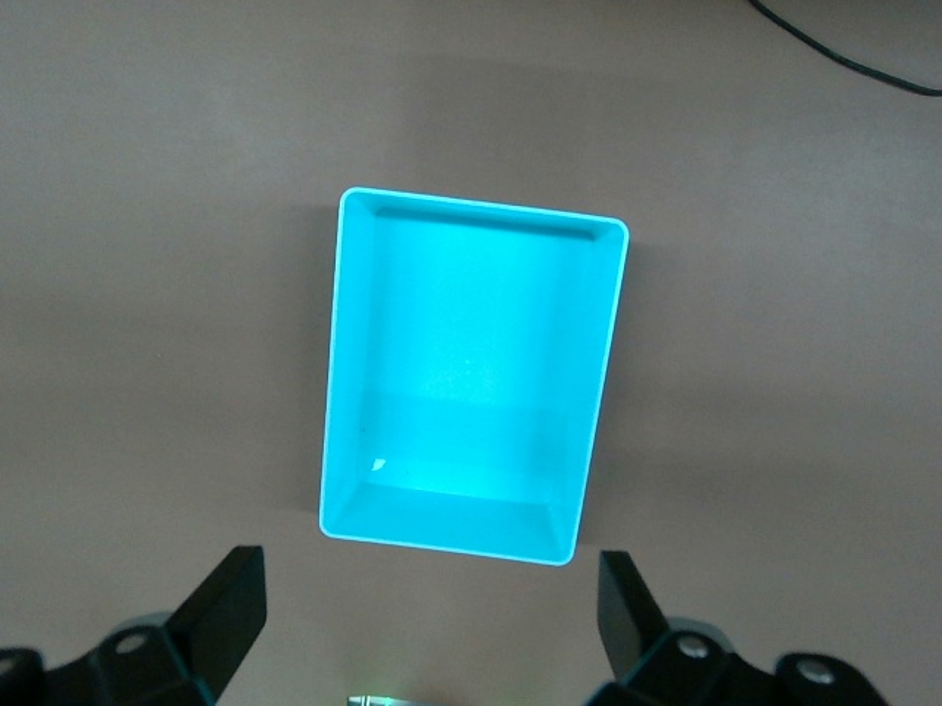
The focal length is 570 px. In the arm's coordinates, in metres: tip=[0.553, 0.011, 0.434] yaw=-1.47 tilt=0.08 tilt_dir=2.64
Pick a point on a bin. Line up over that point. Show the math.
Bin: pixel (471, 375)
Where the gripper would land: (480, 336)
Offset right in the picture ≈ -0.009 m
Offset up in the picture ≈ -0.042 m
Picture right, in the arm's axes = (cos(yaw), sin(yaw)) = (cos(-1.47), sin(-1.47)) = (0.101, -0.995)
Picture up, in the arm's axes = (-sin(yaw), cos(yaw)) = (0.995, 0.101)
Move = offset right * picture right + offset up * picture up = -0.009 * (0.101, -0.995) + (-0.042) * (0.995, 0.101) = (-0.043, 0.005) m
Goal = tip + move = (0.553, 0.011) + (-0.043, 0.005) = (0.510, 0.016) m
Length of the move = sqrt((-0.043)^2 + 0.005^2) = 0.043 m
Lined up to begin with (within 0.02 m)? 0.043 >= 0.02, so no
